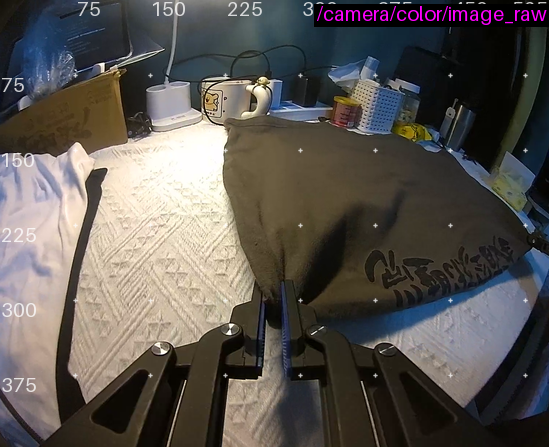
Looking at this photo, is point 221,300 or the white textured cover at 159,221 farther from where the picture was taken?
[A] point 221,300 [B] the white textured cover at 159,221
[B]
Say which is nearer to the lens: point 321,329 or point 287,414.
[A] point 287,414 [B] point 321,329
[B]
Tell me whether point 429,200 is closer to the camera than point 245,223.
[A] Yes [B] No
[B]
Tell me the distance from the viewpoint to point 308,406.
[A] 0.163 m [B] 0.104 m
[B]
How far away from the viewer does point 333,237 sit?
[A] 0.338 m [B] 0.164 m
[B]
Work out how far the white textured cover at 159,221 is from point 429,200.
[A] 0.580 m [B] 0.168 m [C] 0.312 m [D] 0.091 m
[C]
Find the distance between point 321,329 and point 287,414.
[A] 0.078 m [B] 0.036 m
[A]
